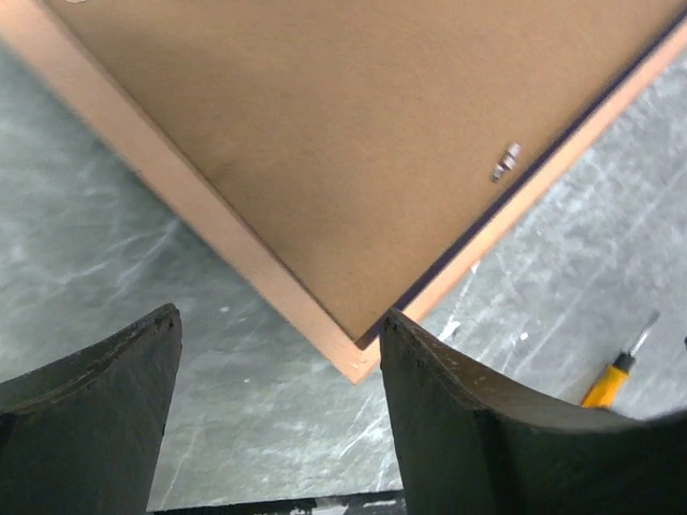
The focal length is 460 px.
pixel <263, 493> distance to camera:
10.5 in
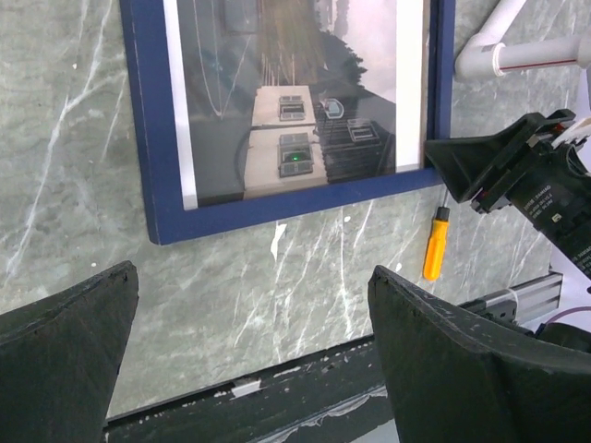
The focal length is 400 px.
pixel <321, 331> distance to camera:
15.8 in
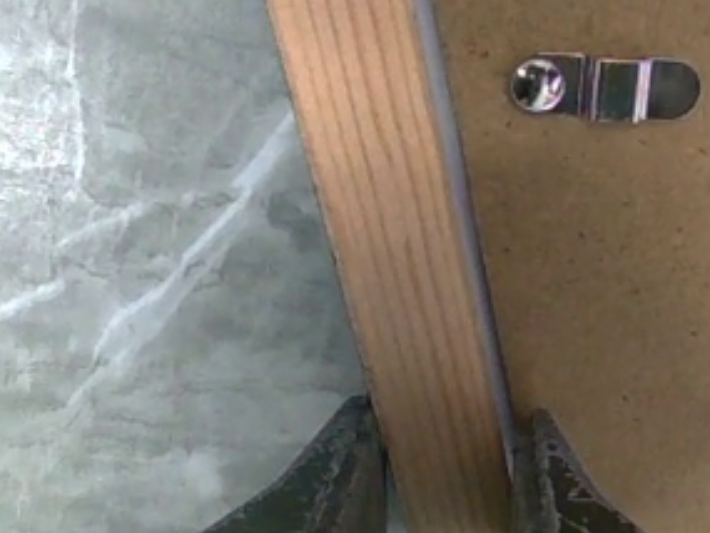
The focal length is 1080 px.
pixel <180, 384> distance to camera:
6.0 in
